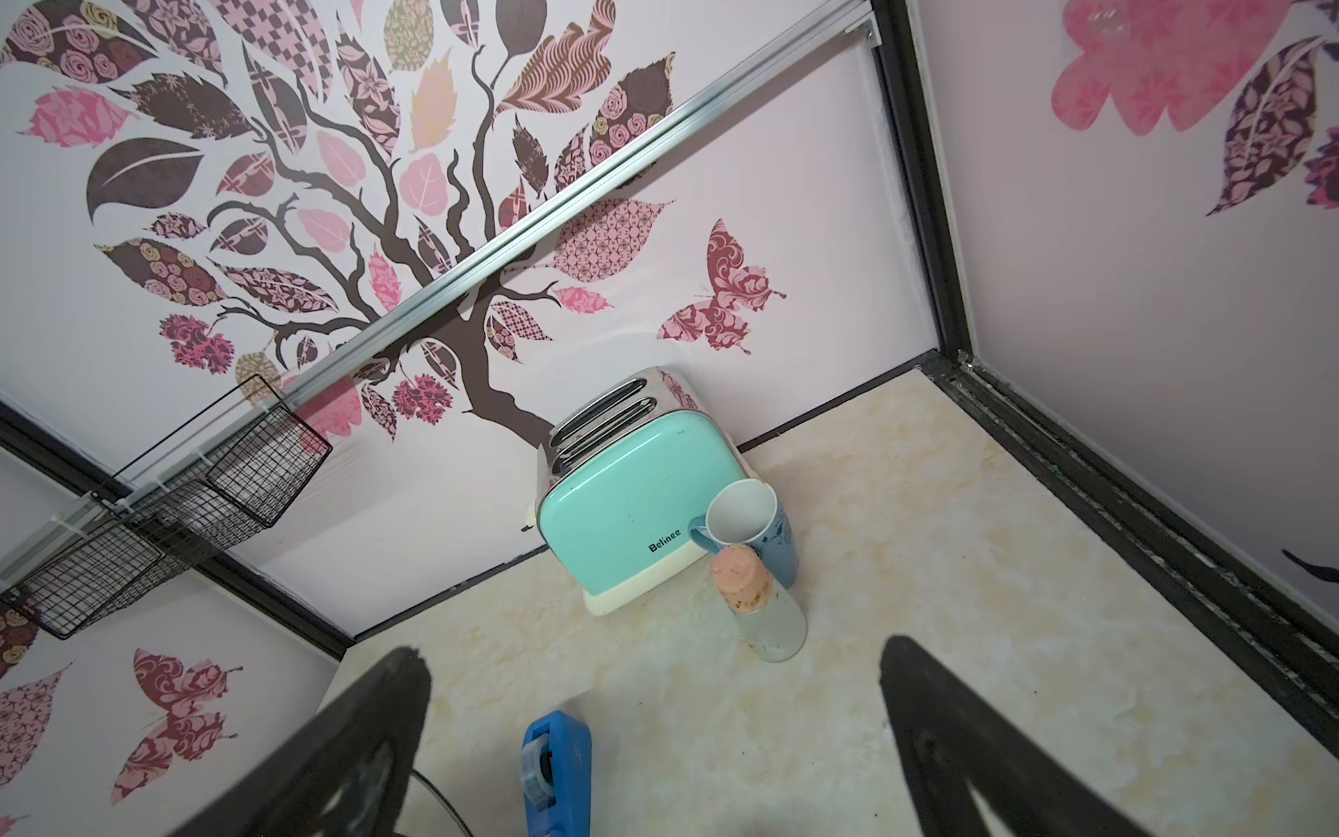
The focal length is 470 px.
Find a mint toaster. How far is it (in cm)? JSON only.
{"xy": [639, 460], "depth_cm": 54.0}
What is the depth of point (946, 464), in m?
0.541
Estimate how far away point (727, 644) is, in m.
0.519
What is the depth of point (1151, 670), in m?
0.338
